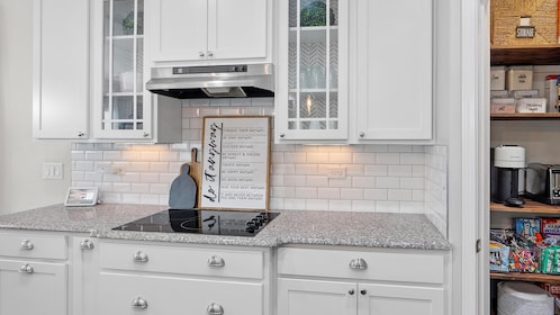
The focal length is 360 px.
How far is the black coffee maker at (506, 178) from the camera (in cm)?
184.9
